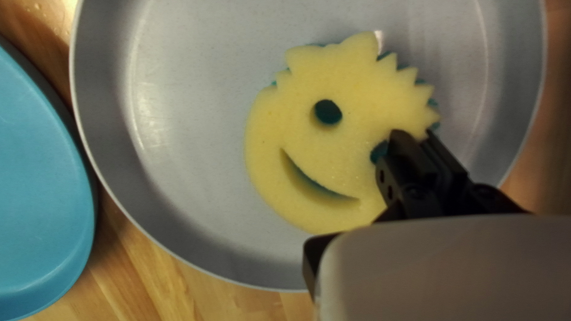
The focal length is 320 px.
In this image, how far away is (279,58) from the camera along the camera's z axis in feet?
0.592

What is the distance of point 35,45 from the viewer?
17.9 cm

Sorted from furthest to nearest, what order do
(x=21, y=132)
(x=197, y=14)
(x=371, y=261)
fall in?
1. (x=21, y=132)
2. (x=197, y=14)
3. (x=371, y=261)

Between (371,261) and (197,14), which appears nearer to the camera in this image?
(371,261)

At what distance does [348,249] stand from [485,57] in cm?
16.6

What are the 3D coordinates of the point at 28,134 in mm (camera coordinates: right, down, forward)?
(-159, -16, 198)

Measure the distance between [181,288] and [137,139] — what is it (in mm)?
131

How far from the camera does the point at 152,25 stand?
172 mm

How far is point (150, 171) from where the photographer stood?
8.15 inches

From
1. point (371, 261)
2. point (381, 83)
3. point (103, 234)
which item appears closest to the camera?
point (371, 261)

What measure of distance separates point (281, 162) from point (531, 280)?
0.115 meters

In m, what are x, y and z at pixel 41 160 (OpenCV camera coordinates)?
(-0.157, 0.001, 0.205)

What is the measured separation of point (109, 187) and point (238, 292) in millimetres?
134

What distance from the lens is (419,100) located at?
0.142 metres

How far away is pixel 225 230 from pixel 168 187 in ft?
0.167

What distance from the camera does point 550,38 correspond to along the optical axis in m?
0.179

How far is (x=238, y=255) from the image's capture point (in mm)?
231

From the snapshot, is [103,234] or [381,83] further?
[103,234]

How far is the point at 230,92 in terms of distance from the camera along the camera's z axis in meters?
0.188

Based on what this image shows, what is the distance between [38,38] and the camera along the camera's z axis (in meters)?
0.178

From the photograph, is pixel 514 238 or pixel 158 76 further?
pixel 158 76

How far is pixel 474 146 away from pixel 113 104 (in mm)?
223

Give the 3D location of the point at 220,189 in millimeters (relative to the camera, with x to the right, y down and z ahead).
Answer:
(-42, 21, 214)
